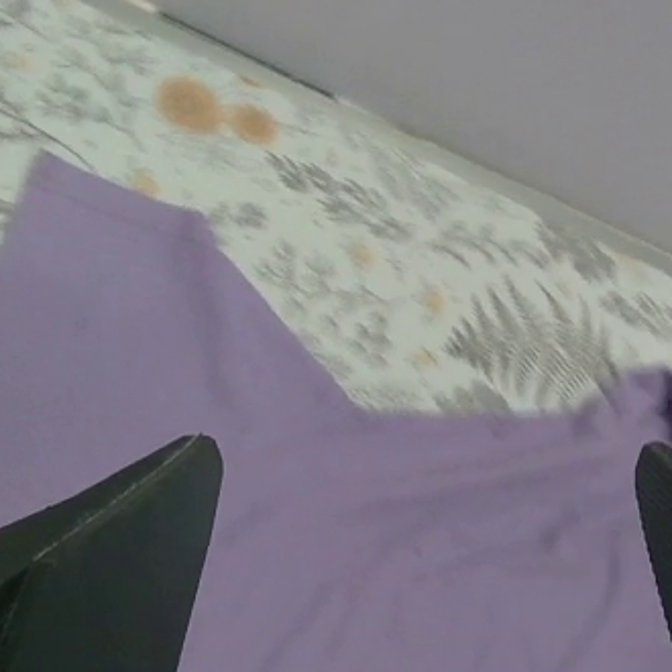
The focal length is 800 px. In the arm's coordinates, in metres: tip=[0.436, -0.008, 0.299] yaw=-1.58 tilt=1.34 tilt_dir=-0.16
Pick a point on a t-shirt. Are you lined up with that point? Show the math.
T-shirt: at (428, 654)
Where the gripper would land if lowered straight down: (90, 603)
Offset right in the image ≈ 0.185 m
Offset up in the image ≈ -0.014 m
Image right, in the arm's axes = (cos(yaw), sin(yaw)) = (cos(-1.58), sin(-1.58)) = (-0.009, -1.000)
Image up, in the arm's axes = (-sin(yaw), cos(yaw)) = (1.000, -0.009)
Move = offset right × image right + offset up × image up = 0.185 × (-0.009, -1.000) + (-0.014) × (1.000, -0.009) = (-0.016, -0.185) m
Target = tip + move = (0.436, -0.008) + (-0.016, -0.185) = (0.420, -0.193) m
Distance to move = √((-0.016)² + (-0.185)²) = 0.186 m
Lined up (within 0.02 m)? 0.186 ≥ 0.02, so no
